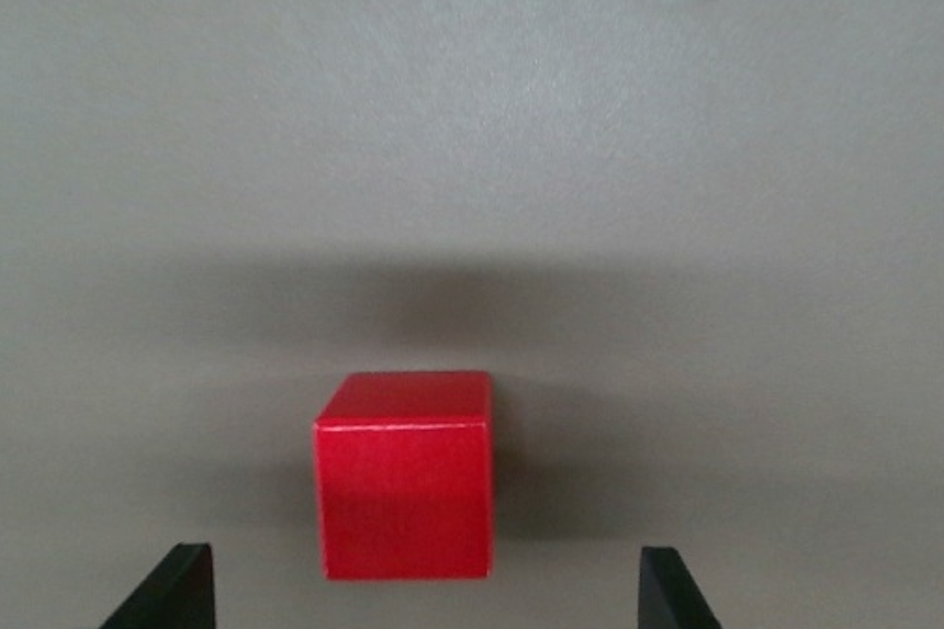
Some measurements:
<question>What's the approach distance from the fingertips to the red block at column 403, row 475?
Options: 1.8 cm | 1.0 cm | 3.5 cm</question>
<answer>3.5 cm</answer>
